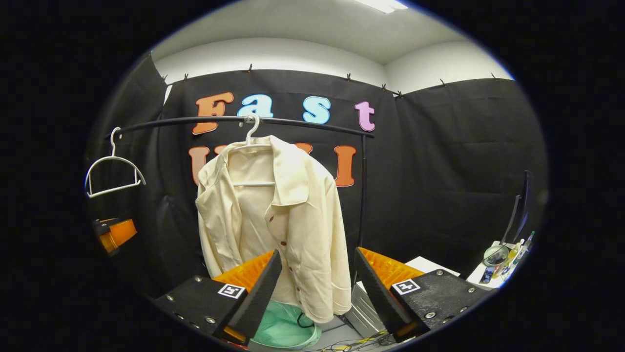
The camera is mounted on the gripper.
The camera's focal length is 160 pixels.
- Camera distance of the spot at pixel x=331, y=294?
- ~28.8 cm
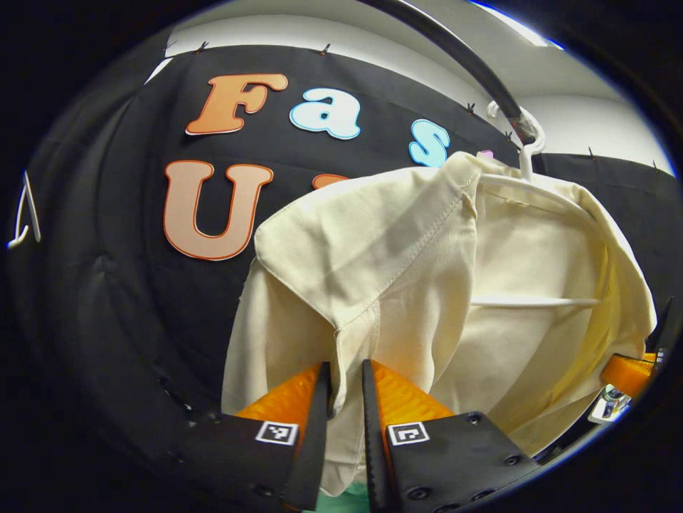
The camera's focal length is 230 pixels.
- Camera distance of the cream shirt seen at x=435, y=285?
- ~12.0 cm
